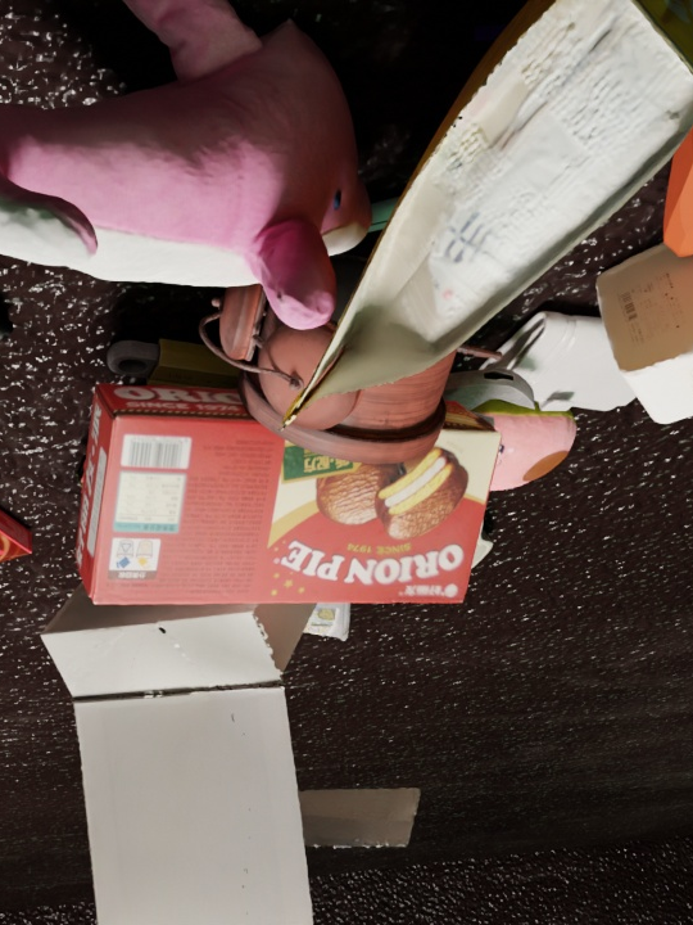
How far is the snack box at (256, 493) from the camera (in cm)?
68.9
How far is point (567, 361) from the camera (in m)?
0.77
